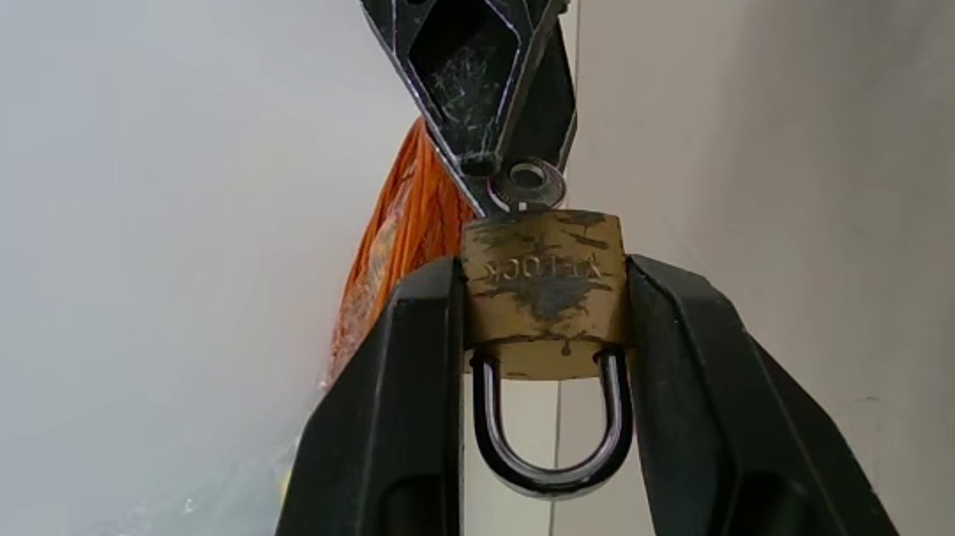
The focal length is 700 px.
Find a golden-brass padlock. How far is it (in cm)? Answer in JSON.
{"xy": [546, 270], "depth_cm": 9.3}
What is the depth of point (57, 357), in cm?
59.8
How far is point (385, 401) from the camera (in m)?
0.068
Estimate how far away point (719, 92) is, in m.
0.304
